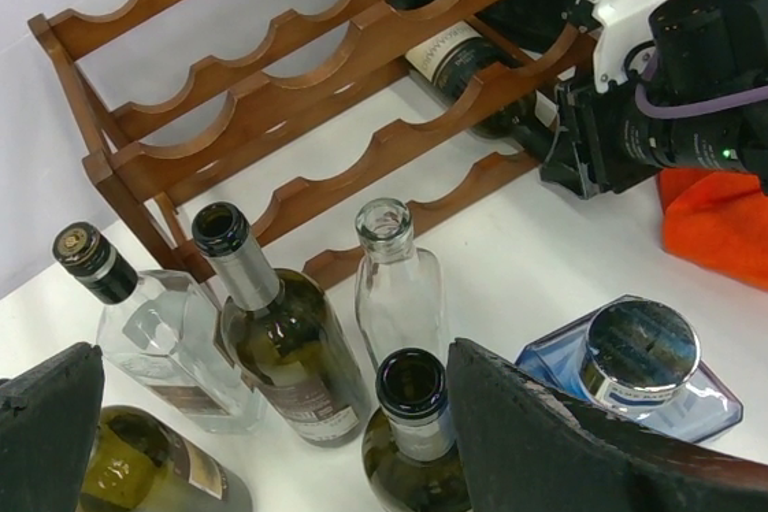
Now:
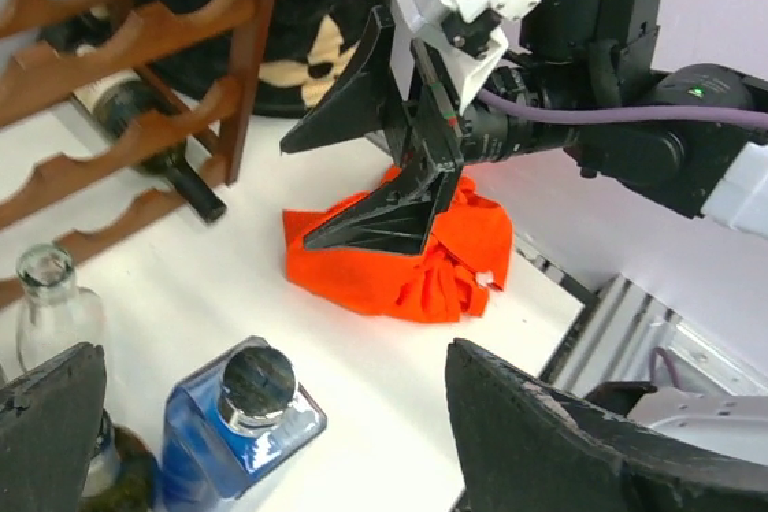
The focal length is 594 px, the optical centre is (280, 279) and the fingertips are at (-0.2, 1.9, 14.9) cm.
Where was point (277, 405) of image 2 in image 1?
[668, 377]
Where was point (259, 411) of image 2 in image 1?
[641, 381]
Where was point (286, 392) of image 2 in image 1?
[682, 361]
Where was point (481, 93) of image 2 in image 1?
out of view
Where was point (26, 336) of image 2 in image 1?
[364, 295]
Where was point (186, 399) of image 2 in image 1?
[538, 364]
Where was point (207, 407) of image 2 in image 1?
[565, 373]
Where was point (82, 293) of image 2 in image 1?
[420, 253]
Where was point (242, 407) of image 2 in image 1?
[617, 374]
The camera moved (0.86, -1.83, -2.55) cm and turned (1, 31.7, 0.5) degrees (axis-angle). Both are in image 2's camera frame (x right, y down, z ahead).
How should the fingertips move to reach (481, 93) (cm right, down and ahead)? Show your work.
Match in image 1: out of view, so can't triangulate
Estimated depth ≈ 35.2 cm
Right of the camera = (x − centre x) × depth ÷ focal length = (481 − 280) × 35.2 ÷ 594 = 11.9 cm
Down from the camera = (y − centre y) × depth ÷ focal length = (93 − 279) × 35.2 ÷ 594 = -11.0 cm
From the fingertips = (right, down, depth) − fingertips = (11.9, -11.0, 35.2) − (-0.2, 1.9, 14.9) = (12.1, -12.9, 20.3) cm
Between the fingers? no
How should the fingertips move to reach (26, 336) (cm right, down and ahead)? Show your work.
Match in image 1: (364, 295)
Lens distortion: small
Without the rotation = (364, 295) rotated by (-1, -31.7, -0.5) degrees = (20, 308)
Disparity in y = 308 − 336 = -28 px
Pixels from centre = 308 − 279 = 29 px
Depth = (focal length × move down − pixels from centre × move ahead) ÷ disparity = (594 × (-1.83) − 29 × (-2.55)) ÷ (-28) = (-1087.02 − (-73.95)) ÷ (-28) = -1013.07 ÷ (-28) = 36.2 cm
Right of the camera = (x − centre x) × depth ÷ focal length = (26 − 280) × 36.2 ÷ 594 = -15.5 cm
Down from the camera = (y − centre y) × depth ÷ focal length = (336 − 279) × 36.2 ÷ 594 = 3.5 cm
From the fingertips = (right, down, depth) − fingertips = (-15.5, 3.5, 36.2) − (-0.2, 1.9, 14.9) = (-15.3, 1.6, 21.3) cm
Between the fingers? no
